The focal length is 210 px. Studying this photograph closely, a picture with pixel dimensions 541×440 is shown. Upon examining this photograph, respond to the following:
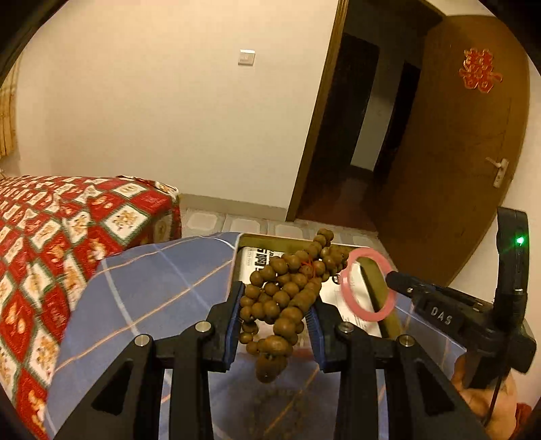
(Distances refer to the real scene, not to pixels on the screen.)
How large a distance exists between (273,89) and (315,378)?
1.238 metres

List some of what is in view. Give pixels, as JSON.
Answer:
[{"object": "open wooden door", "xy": [456, 152]}, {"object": "tin", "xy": [240, 264]}, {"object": "red patterned cover", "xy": [51, 230]}, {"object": "bangle", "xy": [369, 284]}]

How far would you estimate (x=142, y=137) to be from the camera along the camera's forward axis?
3.493 feet

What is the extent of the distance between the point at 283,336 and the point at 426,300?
0.110 metres

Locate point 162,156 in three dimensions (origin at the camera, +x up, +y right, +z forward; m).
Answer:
(0.502, -0.728, 1.167)

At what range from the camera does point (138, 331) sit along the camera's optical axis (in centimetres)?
17.3

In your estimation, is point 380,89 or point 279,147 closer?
point 279,147

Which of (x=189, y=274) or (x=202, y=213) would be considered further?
(x=202, y=213)

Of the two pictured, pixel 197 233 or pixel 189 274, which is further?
pixel 197 233

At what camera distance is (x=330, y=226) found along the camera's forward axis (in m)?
1.558

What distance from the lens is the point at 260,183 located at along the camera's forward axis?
4.382 feet

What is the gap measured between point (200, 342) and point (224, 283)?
0.191 m

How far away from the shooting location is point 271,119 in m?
1.077

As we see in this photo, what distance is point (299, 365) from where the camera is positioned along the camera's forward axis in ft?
0.621

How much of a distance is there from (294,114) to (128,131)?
108.8cm

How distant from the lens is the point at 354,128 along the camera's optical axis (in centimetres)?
249.2

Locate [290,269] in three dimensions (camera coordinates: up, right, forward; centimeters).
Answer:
(-1.9, 1.0, 11.0)

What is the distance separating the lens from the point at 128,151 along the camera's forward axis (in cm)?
110.8
